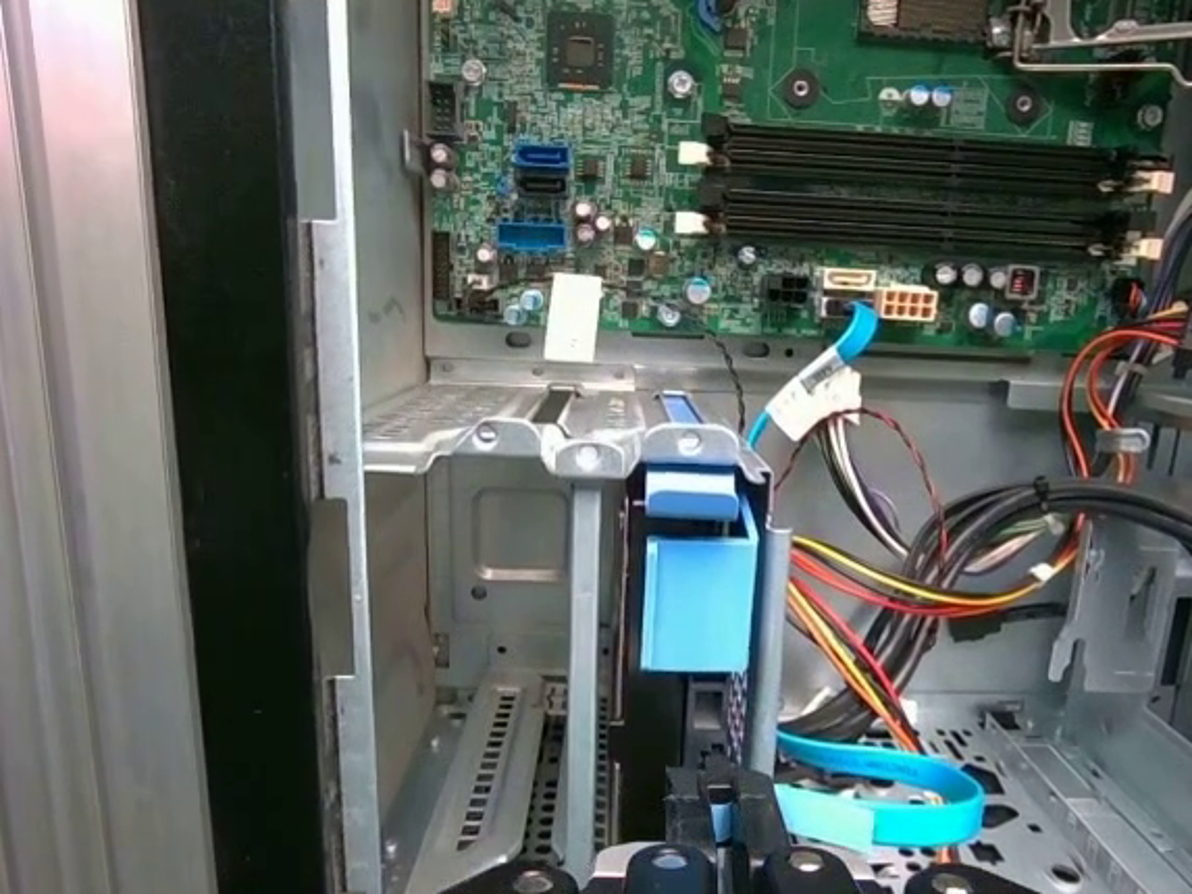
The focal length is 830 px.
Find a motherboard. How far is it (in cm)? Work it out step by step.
Position in the image: (760, 156)
Endpoints: (425, 166), (1165, 166)
Size in the image = 1165 − 425 = 740 px
Actual size ≈ 23.7 cm
Distance from the camera = focal length × actual size / size in the image = 830 × 23.7 / 740 = 26.6 cm
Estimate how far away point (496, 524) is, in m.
0.31
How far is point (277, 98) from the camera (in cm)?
11.6
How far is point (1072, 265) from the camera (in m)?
0.28
